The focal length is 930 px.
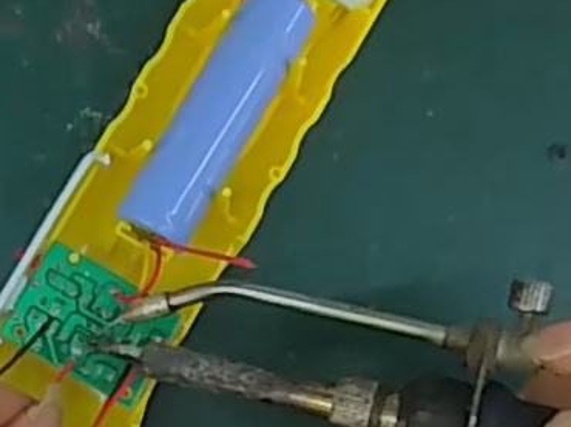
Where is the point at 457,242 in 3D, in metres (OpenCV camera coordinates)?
(0.046, 0.008, 0.255)

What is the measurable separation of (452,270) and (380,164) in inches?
1.35

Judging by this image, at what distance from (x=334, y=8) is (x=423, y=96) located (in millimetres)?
35

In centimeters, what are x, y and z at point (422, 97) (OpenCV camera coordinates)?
(3.6, -3.0, 26.0)

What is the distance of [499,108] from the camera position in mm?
263

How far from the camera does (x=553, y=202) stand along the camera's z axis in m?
0.263

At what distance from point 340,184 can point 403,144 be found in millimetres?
21

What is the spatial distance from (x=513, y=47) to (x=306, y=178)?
67mm

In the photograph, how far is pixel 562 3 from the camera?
0.269 metres

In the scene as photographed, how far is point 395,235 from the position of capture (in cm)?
25.3

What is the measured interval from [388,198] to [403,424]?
87 millimetres

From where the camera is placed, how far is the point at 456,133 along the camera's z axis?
10.25 inches

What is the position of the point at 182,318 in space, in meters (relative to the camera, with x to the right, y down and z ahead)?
(-0.024, 0.025, 0.219)

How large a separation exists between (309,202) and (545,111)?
7.1 cm

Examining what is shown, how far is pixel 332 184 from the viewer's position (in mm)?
252

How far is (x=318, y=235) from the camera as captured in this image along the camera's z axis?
248 mm

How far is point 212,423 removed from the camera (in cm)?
23.8

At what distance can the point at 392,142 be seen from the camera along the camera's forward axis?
25.7 centimetres
